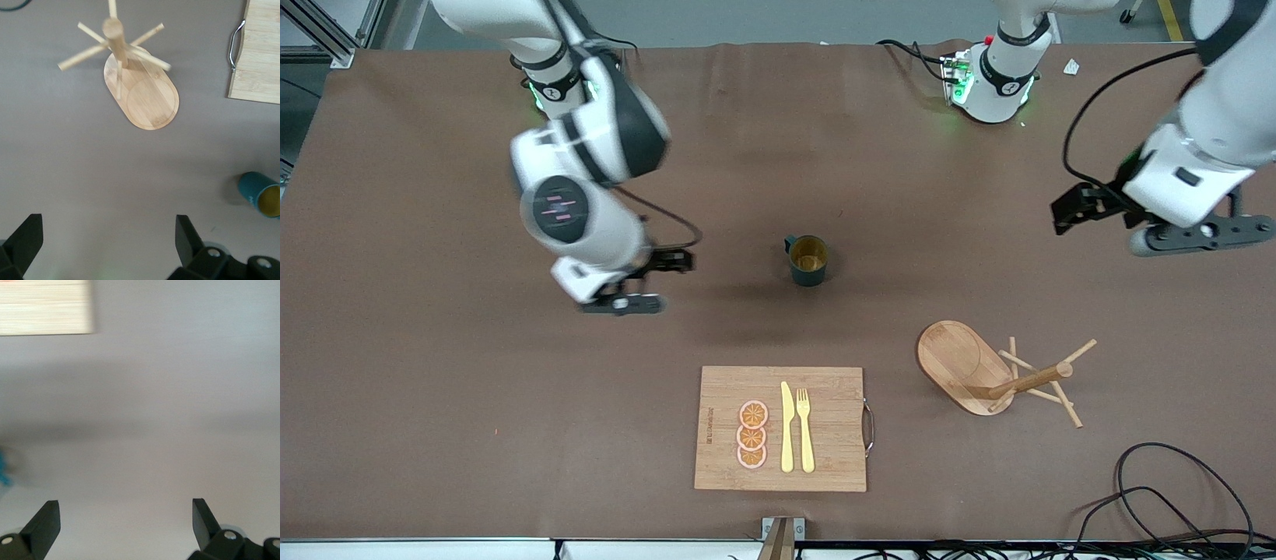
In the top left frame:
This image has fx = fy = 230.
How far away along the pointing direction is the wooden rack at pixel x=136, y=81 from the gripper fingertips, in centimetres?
40 cm

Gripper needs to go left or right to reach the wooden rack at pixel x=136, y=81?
right

